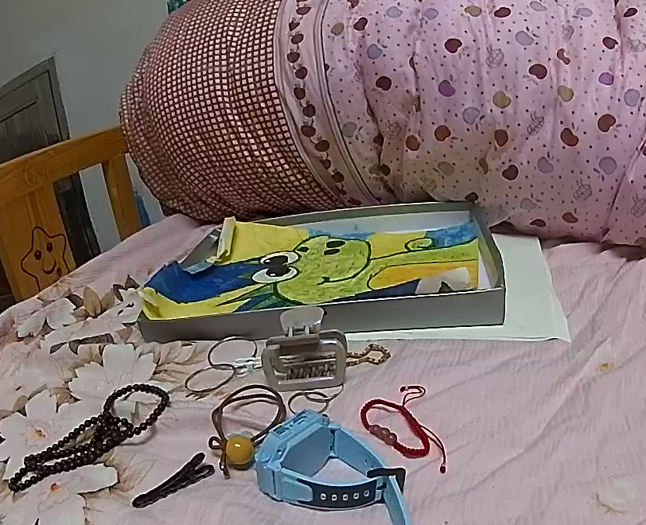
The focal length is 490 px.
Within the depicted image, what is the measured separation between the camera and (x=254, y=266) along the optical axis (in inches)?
23.84

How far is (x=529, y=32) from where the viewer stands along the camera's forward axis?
1.546 feet

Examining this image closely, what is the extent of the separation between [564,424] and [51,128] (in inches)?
67.35

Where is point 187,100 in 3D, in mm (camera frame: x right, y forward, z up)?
(-194, 669, 243)

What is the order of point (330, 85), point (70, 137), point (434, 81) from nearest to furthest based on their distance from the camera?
1. point (434, 81)
2. point (330, 85)
3. point (70, 137)

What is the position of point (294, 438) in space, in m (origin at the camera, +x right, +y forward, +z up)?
(-0.016, 0.254, -0.095)

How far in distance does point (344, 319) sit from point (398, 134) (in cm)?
27.9

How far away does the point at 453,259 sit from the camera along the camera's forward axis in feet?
1.740

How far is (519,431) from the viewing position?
271mm

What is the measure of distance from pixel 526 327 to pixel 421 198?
0.279 m

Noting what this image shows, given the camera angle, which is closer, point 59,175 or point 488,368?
point 488,368

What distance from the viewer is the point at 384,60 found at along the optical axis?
1.785 feet

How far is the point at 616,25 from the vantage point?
0.449 metres

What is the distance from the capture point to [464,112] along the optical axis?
0.521 metres

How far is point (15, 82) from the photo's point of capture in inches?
56.48

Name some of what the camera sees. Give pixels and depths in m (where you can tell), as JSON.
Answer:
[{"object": "rolled pink quilt", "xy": [531, 106], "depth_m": 0.481}, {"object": "red cord bracelet", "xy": [404, 428]}, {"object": "blue watch", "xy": [328, 464], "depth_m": 0.273}, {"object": "grey tray", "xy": [335, 318]}, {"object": "dark bead necklace", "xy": [90, 436]}, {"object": "black hair clip", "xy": [173, 485], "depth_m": 0.274}]

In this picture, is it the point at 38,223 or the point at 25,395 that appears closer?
the point at 25,395

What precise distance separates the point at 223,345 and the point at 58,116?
1.412 metres
